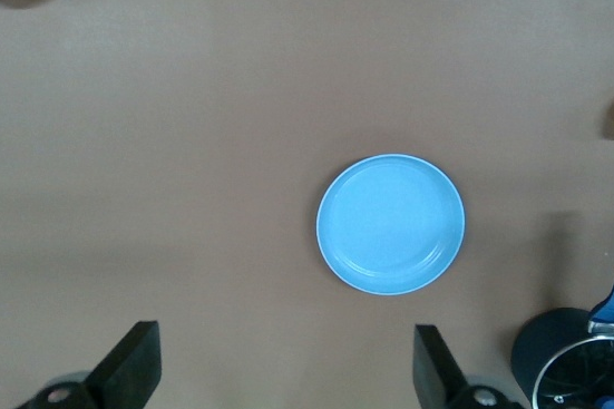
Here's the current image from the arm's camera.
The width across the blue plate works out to two hundred millimetres.
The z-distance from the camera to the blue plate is five hundred ninety-two millimetres.
